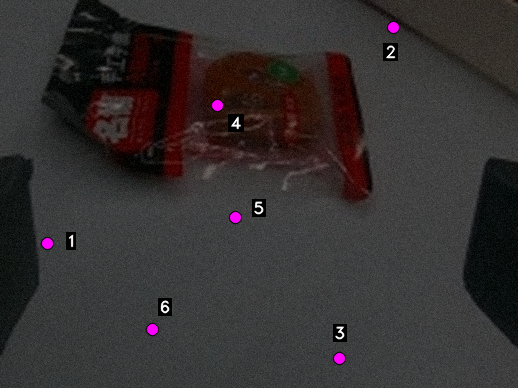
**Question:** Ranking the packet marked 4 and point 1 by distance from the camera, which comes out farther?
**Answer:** The packet marked 4.

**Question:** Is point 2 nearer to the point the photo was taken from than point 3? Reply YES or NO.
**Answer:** NO.

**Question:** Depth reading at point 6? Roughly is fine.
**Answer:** 206 millimetres.

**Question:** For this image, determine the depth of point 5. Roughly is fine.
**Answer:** 250 millimetres.

